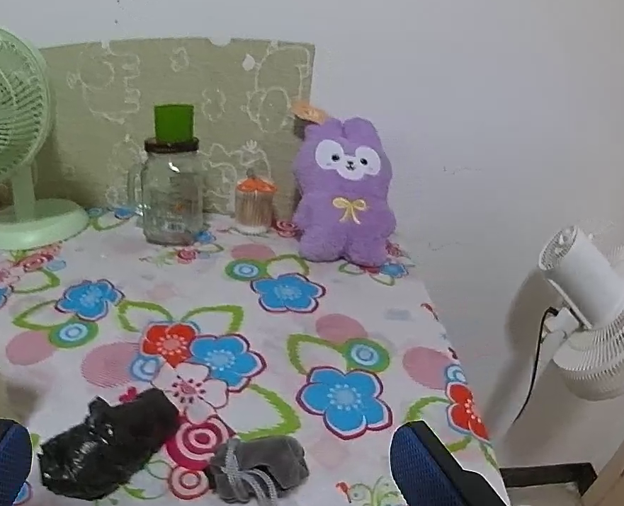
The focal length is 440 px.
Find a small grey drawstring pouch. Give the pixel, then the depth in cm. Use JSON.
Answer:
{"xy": [260, 463], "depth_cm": 22.6}

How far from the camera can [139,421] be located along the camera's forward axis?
25.1 centimetres

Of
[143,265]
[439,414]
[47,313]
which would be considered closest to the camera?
[439,414]

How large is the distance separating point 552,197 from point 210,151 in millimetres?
611

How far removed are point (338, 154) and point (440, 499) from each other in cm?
54.0

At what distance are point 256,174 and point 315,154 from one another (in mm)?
130

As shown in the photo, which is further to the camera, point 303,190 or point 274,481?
point 303,190

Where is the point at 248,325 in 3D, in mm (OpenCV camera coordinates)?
(-62, 72, 424)

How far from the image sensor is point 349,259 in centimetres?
58.3

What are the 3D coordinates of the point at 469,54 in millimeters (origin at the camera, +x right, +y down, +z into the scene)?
(265, -316, 617)

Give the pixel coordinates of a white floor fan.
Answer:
(610, 311)

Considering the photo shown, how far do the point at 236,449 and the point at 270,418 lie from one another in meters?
0.082

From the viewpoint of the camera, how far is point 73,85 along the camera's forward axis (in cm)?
59.6

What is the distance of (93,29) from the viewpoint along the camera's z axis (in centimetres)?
56.3

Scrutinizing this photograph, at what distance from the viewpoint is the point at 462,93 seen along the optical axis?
644mm

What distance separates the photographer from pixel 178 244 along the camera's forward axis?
0.571 metres

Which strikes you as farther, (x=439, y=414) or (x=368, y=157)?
(x=368, y=157)

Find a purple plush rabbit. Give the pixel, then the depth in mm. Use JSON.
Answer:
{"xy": [345, 194], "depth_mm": 570}

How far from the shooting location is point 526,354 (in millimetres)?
854

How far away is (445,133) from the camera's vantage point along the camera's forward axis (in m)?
0.670

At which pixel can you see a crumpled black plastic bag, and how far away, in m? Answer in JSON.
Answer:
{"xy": [108, 442], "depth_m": 0.228}
